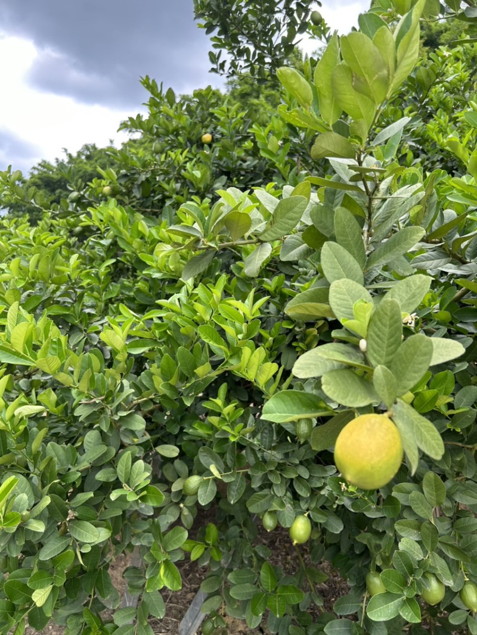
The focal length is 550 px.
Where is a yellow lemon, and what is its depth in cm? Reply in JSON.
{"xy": [369, 451], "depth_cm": 36.1}
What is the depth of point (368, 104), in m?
0.483
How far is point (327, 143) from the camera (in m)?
0.519
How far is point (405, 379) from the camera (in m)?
0.401
